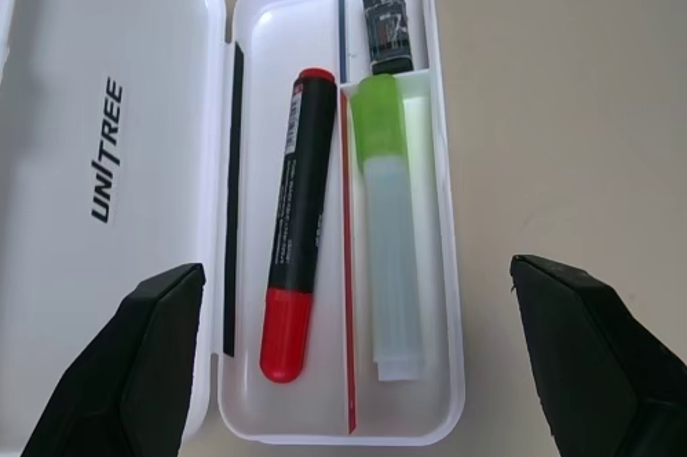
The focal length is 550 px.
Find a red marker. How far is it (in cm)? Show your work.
Location: (295, 223)
Edge pixels: (279, 383), (317, 69)
Apparent size = sqrt((317 - 279)^2 + (383 - 69)^2) = 316 px
Physical size: about 12.6 cm
Depth = focal length * physical size / apparent size = 550 * 12.6 / 316 = 21.9 cm
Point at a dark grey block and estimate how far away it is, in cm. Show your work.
Location: (387, 22)
Edge pixels: (367, 29), (406, 25)
Apparent size = sqrt((406 - 367)^2 + (29 - 25)^2) = 39 px
Physical size: about 1.6 cm
Depth = focal length * physical size / apparent size = 550 * 1.6 / 39 = 22.6 cm
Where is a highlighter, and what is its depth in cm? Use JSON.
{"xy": [390, 230], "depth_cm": 20.2}
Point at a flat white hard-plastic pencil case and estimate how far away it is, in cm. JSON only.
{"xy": [86, 204], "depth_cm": 17.9}
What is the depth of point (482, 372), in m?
0.190
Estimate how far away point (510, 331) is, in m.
0.191
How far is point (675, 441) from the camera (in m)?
0.073
